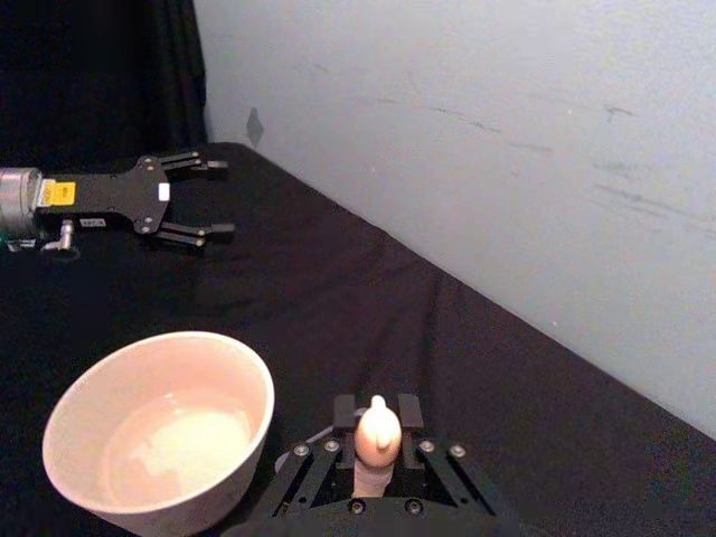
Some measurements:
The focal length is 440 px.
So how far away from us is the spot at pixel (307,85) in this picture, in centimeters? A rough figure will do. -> 64
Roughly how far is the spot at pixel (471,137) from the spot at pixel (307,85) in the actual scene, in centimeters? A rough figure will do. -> 30
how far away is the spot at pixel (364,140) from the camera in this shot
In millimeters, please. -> 580
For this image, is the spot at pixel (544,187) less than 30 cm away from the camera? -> No
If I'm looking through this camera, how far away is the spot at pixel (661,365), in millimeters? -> 370
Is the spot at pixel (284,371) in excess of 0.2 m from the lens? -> Yes
